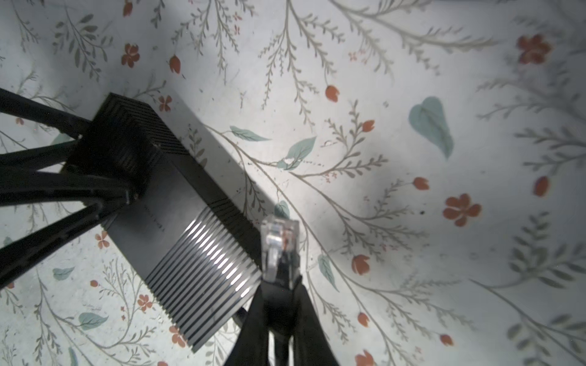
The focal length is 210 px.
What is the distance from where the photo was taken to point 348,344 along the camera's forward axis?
12.7 cm

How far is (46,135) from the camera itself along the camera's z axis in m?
0.174

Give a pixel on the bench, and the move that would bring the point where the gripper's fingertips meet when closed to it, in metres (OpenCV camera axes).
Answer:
[412,158], offset (0.074, -0.061, 0.021)

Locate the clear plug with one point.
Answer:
[279,246]

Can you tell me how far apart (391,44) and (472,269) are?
123mm

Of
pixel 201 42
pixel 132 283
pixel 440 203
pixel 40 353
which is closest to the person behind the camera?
pixel 440 203

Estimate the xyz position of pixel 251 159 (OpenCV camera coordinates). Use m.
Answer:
(-0.020, -0.012, 0.135)

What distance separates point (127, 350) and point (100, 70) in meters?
0.208

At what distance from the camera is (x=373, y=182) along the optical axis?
4.72 inches

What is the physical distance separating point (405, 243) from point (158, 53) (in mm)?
200

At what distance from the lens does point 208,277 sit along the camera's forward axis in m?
0.114

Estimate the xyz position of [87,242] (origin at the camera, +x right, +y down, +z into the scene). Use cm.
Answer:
(-16.0, 4.9, 16.8)

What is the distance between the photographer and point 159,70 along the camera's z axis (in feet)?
0.484

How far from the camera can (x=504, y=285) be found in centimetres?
10.8

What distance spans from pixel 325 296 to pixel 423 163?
3.69 inches

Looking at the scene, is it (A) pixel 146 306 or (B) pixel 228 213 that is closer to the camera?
(B) pixel 228 213

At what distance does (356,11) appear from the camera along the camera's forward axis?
11.8 centimetres

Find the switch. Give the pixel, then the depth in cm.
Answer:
(177, 227), 11.7 cm

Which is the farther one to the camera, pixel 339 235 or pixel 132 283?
pixel 132 283

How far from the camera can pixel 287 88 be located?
129 mm
